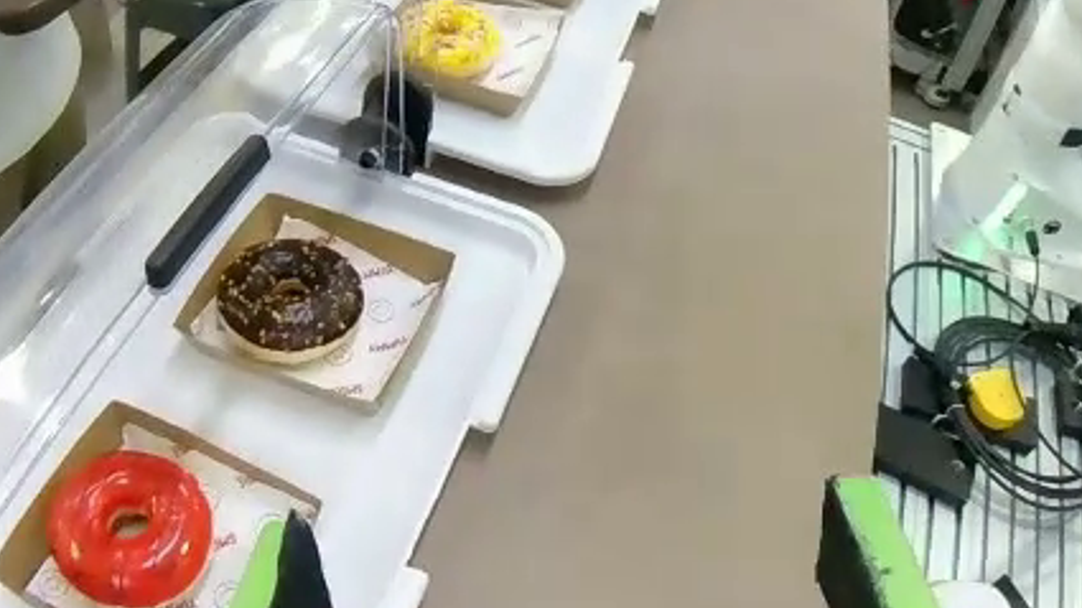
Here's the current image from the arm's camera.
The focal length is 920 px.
> Which is smaller in the real world: the red-glazed donut at 128,520 or the box at 423,260?
(A) the red-glazed donut
(B) the box
(A)
> To get the red-glazed donut at 128,520 over to the box at 423,260, would it have to go right or left in the image?
(A) left
(B) right
(B)
> Is the chocolate donut at 286,296 too wide for the fingers, given they open to 7 cm?
(A) Yes
(B) No
(A)
